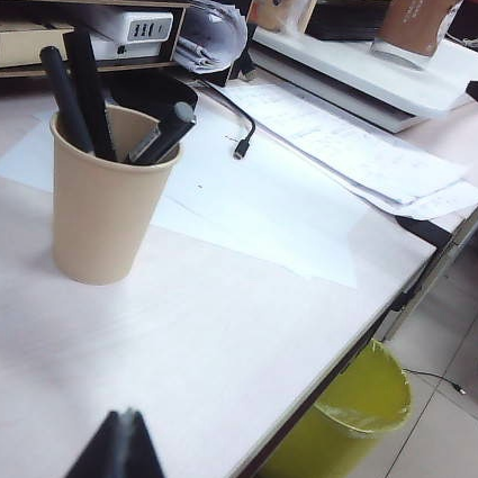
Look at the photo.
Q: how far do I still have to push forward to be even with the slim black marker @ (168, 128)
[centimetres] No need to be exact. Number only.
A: 18
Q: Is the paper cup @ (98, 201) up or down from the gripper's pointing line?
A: down
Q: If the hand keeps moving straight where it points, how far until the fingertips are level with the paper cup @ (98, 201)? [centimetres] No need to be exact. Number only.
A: 18
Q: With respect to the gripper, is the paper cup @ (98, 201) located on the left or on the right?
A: left
